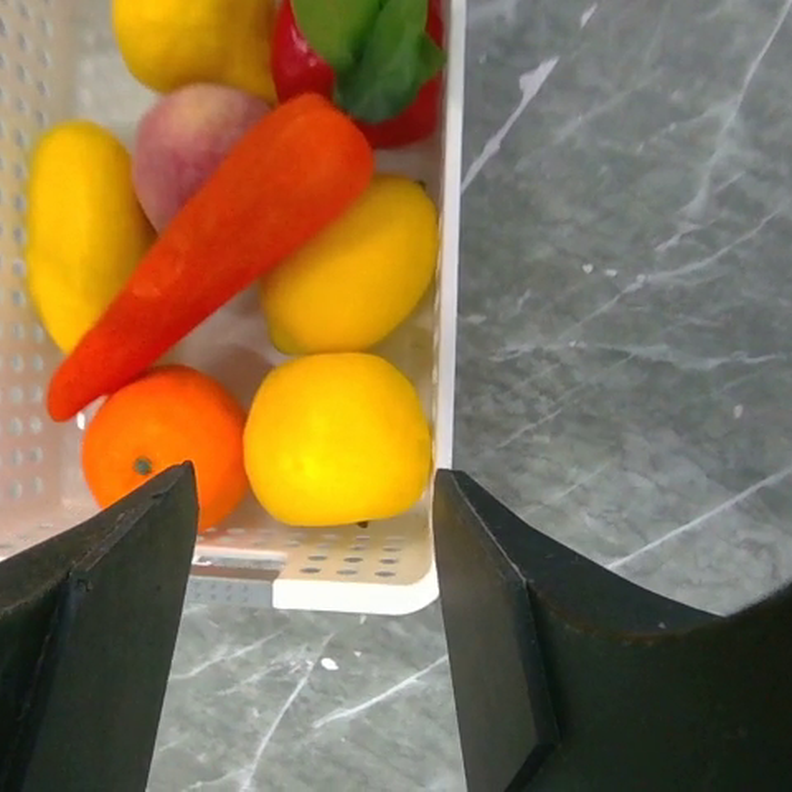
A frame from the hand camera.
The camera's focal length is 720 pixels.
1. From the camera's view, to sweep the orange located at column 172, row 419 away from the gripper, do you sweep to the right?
No
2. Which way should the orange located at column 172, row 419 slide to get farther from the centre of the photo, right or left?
Left
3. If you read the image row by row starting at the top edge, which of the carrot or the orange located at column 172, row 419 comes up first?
The carrot
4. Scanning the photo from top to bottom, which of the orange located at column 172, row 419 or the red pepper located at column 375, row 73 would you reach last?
The orange
